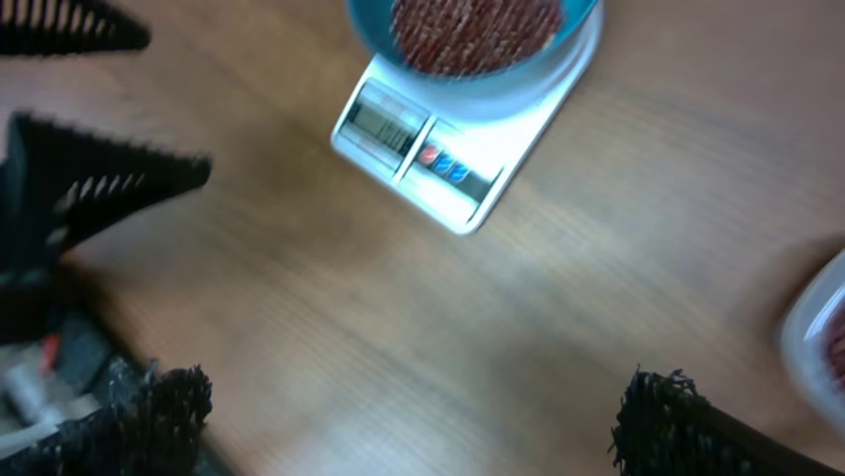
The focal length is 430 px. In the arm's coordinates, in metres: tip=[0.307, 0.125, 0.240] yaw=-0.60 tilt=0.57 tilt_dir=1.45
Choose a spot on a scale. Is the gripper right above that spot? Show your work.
Scale: at (441, 138)
Going straight down, the gripper lands at: (510, 303)
Gap right in the picture: about -0.052 m
Gap up in the picture: about 0.131 m
Picture right, in the arm's axes = (cos(yaw), sin(yaw)) = (cos(-0.60), sin(-0.60)) = (0.825, -0.565)
Picture up, in the arm's axes = (-sin(yaw), cos(yaw)) = (0.565, 0.825)
Move = gap right * picture right + gap up * picture up = -0.052 * (0.825, -0.565) + 0.131 * (0.565, 0.825) = (0.031, 0.137) m
Goal = tip + move = (0.307, 0.125) + (0.031, 0.137) = (0.338, 0.262) m
Distance to move = sqrt(0.031^2 + 0.137^2) = 0.140 m
Lined up (within 0.02 m)? 0.140 >= 0.02, so no
